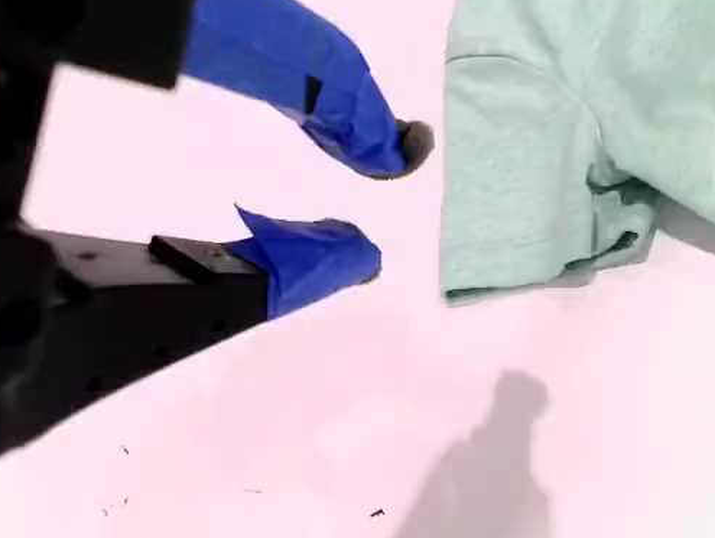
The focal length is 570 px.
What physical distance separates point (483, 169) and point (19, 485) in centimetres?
31.2

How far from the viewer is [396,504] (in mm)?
162

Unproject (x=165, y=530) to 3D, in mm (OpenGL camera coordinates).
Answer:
(-78, -106, -231)

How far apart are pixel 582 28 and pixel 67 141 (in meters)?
0.359

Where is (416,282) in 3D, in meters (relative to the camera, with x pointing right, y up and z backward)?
(0.019, -0.004, -0.176)

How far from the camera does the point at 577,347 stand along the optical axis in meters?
0.138

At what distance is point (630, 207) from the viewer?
0.440ft

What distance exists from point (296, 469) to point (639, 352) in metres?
0.117

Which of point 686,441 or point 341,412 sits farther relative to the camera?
point 341,412

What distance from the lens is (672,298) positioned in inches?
4.94

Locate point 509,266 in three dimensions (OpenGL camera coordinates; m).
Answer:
(0.041, 0.001, -0.151)

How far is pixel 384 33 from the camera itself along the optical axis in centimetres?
21.2

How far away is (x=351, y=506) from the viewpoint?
0.172m

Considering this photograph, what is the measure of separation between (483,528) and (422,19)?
0.165m

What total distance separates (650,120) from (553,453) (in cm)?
8.5

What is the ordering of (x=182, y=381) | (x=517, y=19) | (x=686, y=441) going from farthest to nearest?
(x=182, y=381), (x=517, y=19), (x=686, y=441)

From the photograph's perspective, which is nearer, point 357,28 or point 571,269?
point 571,269

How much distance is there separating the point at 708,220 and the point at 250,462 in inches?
6.54

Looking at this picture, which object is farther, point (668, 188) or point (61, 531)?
point (61, 531)

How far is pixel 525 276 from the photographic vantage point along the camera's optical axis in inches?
5.80

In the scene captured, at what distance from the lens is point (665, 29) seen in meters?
0.139

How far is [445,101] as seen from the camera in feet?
0.583

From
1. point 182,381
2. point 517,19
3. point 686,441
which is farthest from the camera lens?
point 182,381
